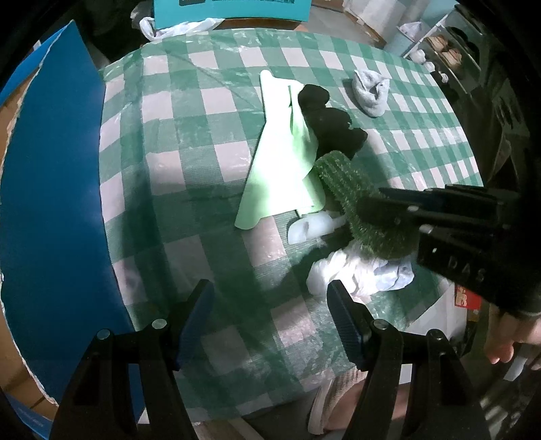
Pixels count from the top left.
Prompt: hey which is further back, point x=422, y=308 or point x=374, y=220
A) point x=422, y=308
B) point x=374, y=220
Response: A

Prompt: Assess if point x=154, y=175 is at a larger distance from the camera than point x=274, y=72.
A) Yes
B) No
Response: B

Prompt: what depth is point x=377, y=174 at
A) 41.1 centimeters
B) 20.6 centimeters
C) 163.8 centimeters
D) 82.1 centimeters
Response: B

